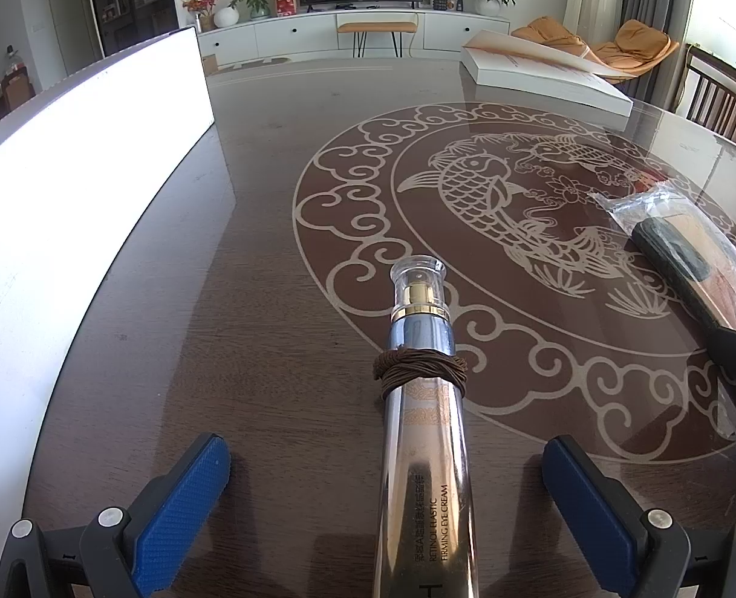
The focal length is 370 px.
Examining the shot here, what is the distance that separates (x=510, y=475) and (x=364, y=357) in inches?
2.49

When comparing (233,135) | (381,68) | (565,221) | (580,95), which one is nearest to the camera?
(565,221)

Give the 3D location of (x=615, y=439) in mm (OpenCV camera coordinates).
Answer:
(84, 46, 99)

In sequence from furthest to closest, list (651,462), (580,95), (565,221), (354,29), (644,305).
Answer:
1. (354,29)
2. (580,95)
3. (565,221)
4. (644,305)
5. (651,462)

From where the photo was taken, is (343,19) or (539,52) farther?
(343,19)

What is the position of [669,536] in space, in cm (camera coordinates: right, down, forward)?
(6.3, 4.8, 4.5)

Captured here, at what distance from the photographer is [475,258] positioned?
0.512 feet

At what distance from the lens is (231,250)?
17.2 centimetres

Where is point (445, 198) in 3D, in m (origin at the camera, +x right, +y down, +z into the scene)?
(0.040, -0.053, 0.187)

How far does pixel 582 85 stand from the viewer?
0.313 metres

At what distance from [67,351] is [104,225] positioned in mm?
74

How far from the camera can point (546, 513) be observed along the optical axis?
8.7 cm

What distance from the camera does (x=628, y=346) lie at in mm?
122

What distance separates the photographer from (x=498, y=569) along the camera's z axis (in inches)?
3.07

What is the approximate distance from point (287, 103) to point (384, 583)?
354 mm

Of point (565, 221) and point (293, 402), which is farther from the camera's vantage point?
point (565, 221)

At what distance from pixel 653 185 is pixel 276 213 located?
0.269 meters

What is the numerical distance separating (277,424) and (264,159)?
0.591 ft

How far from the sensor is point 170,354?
13.4 cm

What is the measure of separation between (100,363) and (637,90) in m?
2.725

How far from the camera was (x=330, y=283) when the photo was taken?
151mm

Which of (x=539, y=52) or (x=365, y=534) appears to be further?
(x=539, y=52)

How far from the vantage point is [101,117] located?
154 mm
